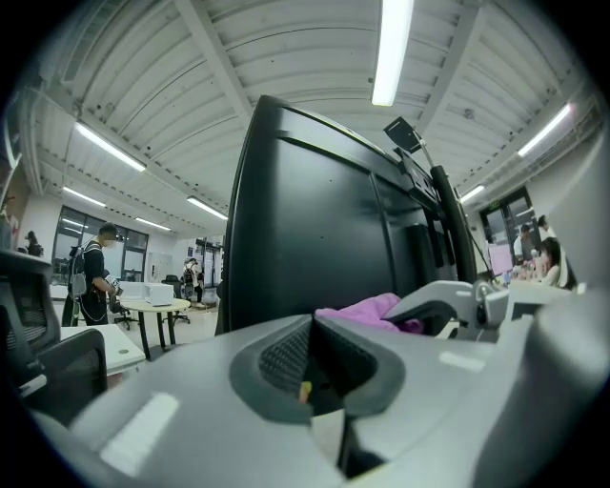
Question: Tell me which of the spot at (328,116) and the spot at (295,226) is more distant from the lens.
Answer: spot at (328,116)

Question: how far away is the spot at (304,239) from the camera in this shot
I need it in meters. Roughly is fine.
Answer: 0.2

Question: depth of the spot at (227,171)
I need it in meters. Roughly is fine.
Answer: 2.1

Question: Is the gap between the camera and the spot at (227,205) smaller than 6 m? True or false?
Answer: true

Question: What's the z-distance of the spot at (186,214) from the camera (meters)? Roughly is fine.
Answer: 3.3

Question: Does the spot at (416,329) lie beyond 0.09 m of the camera? True or false?
Answer: true

Question: What distance is there between the spot at (186,214) and the spot at (304,239) (meters)? Roughly is fine.
Answer: 4.7

